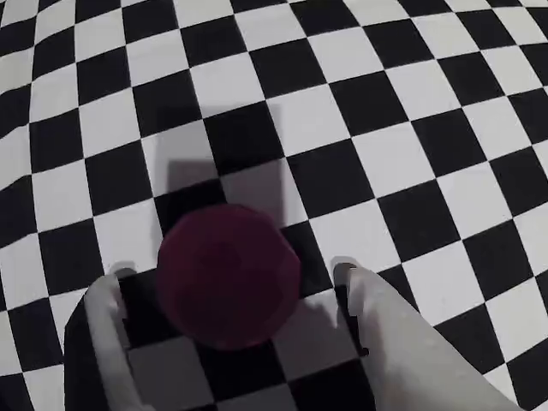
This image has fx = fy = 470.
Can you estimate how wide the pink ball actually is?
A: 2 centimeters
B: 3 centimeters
B: 3 centimeters
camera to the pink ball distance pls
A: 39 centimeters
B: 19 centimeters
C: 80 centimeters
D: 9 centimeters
D: 9 centimeters
